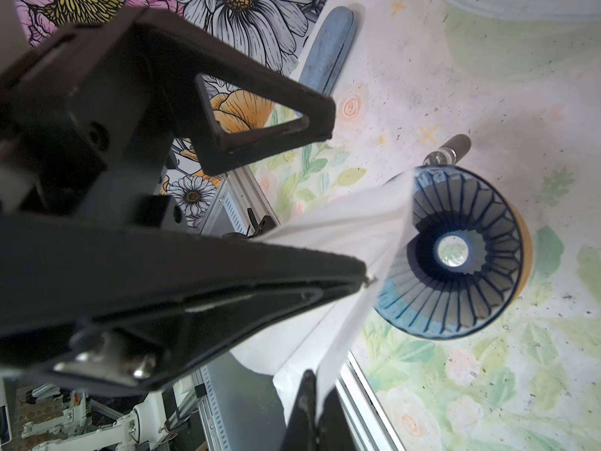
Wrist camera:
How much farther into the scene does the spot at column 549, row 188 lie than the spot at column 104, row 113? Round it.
15 cm.
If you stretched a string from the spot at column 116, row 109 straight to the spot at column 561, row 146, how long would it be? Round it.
About 34 cm, straight-line.
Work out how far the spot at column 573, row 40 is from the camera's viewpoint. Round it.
23 cm or so.
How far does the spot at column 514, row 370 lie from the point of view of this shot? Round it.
The camera is 24 cm from the spot at column 514, row 370.
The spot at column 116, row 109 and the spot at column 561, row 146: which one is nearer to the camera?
The spot at column 116, row 109.
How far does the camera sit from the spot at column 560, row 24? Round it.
24 cm, roughly.
